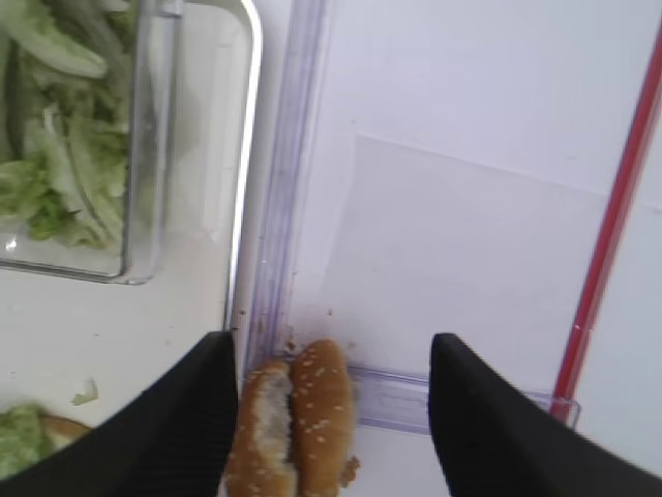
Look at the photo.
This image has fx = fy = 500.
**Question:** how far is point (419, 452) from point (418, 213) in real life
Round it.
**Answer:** 14 cm.

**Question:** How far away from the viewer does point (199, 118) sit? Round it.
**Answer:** 26 cm.

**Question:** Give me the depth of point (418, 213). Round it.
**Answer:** 26 cm.

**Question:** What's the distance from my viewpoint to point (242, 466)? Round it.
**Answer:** 21 cm.

